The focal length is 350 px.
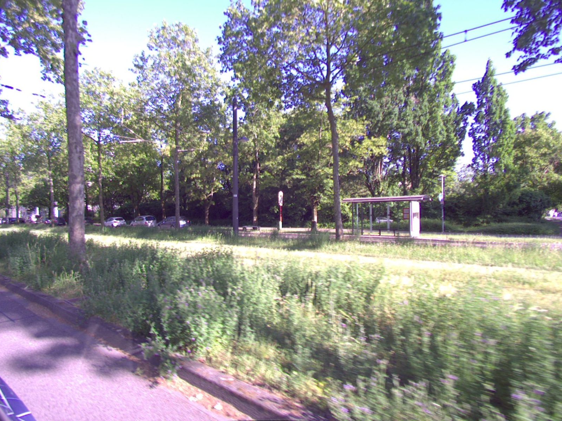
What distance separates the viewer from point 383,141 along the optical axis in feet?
90.7

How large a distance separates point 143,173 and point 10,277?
41.0m

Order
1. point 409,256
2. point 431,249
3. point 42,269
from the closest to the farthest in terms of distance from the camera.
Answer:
1. point 42,269
2. point 409,256
3. point 431,249

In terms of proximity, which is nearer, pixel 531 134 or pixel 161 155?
pixel 531 134

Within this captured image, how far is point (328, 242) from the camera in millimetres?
14144

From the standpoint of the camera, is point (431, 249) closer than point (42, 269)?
No

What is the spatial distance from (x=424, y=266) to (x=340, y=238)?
7.71 m

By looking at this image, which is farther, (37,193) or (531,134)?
(37,193)

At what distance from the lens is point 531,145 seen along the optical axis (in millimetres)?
35278

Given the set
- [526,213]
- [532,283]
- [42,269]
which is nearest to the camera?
[532,283]

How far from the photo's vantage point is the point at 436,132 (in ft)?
106

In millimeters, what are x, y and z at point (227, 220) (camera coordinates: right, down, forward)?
(-7746, 1411, 49887)

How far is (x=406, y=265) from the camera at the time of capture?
8.66m

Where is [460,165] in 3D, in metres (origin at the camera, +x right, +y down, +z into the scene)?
(20.71, -5.11, 41.02)

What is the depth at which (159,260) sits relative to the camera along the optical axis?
26.1 ft

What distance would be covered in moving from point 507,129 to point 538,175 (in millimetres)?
9566

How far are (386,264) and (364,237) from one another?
6921 mm

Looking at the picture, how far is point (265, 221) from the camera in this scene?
4164 cm

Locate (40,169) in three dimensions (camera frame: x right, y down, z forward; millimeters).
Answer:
(-30321, -5056, 43363)

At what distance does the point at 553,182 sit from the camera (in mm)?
34659

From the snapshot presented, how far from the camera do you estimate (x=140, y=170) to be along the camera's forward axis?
41.6m

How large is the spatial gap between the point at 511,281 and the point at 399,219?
86.9 ft

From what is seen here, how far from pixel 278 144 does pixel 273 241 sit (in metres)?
25.4
